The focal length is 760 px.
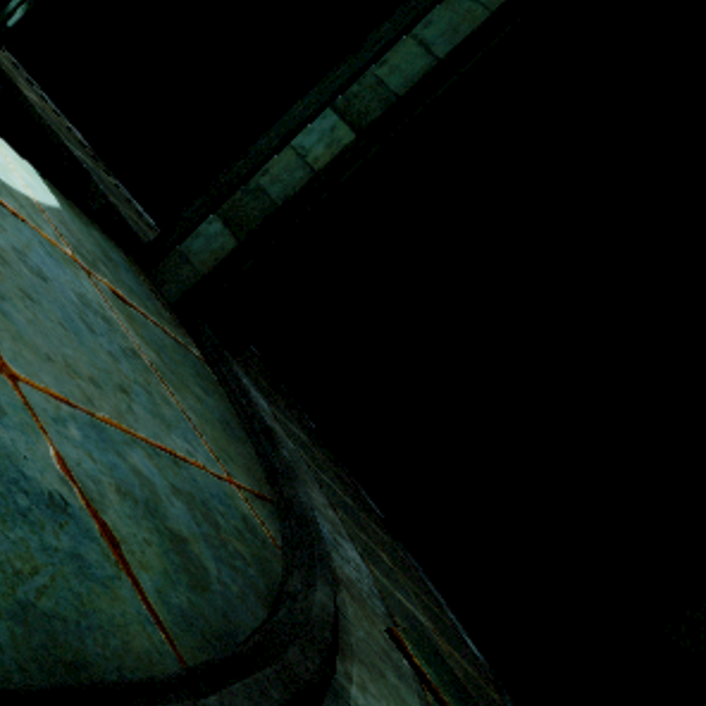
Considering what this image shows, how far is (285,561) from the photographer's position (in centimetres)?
322

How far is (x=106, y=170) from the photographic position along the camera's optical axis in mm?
10013

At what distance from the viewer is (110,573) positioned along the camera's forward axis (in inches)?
67.8

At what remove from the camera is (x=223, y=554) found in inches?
102

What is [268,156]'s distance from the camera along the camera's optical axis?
262 inches

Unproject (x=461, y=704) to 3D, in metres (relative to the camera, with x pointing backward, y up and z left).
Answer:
(-3.74, -1.81, -0.56)

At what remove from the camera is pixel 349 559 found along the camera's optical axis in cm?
443

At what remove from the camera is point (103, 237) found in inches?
231

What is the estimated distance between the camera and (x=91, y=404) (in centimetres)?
258

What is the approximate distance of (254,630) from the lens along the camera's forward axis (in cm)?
221

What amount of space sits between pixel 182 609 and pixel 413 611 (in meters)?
3.55

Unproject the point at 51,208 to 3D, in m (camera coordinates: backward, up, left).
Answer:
(-4.78, 0.86, 1.88)

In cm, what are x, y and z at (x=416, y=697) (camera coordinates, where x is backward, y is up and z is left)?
(-326, -155, -29)
